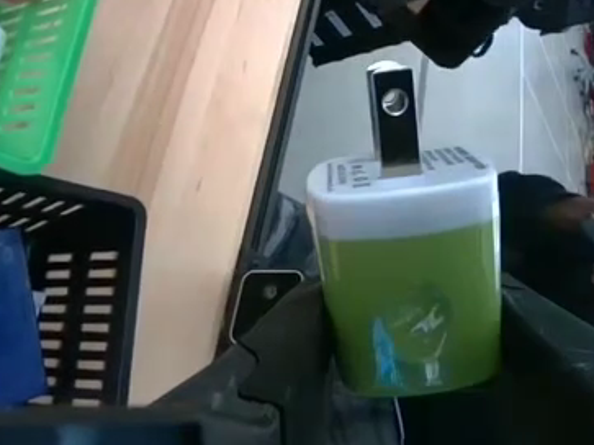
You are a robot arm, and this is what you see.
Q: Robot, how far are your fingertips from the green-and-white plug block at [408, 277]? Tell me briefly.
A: The green-and-white plug block at [408, 277] is located 3.3 cm from the end effector's fingertips.
